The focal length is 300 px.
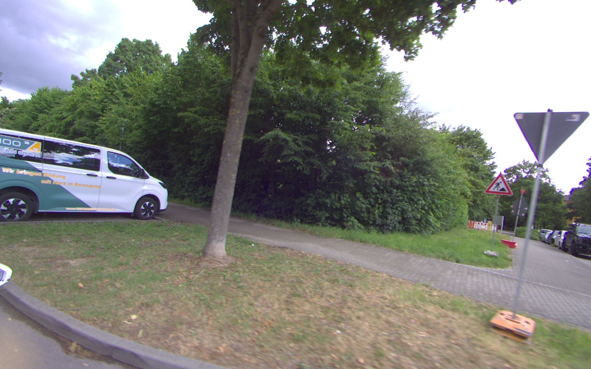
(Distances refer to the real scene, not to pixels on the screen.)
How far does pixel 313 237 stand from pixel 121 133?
1705 centimetres

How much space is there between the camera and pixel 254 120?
13788 millimetres

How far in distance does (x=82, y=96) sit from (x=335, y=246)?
2763 cm

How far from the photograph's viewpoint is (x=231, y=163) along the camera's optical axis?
5.08 meters

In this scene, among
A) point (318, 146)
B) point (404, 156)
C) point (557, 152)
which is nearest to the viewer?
point (557, 152)

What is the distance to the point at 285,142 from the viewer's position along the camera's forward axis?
1013 centimetres

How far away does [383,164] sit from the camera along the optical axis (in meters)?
11.7

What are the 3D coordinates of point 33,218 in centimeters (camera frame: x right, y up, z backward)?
(-646, -60, -744)

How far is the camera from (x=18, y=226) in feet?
20.7

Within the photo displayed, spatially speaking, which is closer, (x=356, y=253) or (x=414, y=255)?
(x=356, y=253)

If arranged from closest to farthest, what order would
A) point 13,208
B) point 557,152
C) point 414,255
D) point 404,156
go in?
point 557,152 → point 13,208 → point 414,255 → point 404,156

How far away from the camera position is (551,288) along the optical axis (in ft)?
22.8

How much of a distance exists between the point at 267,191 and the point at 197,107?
5.27 meters

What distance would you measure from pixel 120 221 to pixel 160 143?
34.4 ft

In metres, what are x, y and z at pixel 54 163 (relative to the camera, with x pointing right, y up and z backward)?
(-5.62, 0.65, -7.06)

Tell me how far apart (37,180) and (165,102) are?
24.9ft

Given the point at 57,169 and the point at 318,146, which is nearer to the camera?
the point at 57,169

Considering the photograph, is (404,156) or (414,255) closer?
(414,255)

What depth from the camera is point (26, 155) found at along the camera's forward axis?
6.61 meters

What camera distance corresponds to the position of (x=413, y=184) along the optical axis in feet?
38.8

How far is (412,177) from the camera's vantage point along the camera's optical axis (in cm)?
1146

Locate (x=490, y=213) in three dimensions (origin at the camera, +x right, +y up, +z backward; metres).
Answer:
(20.54, -2.14, -32.20)

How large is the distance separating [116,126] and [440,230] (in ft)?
58.6
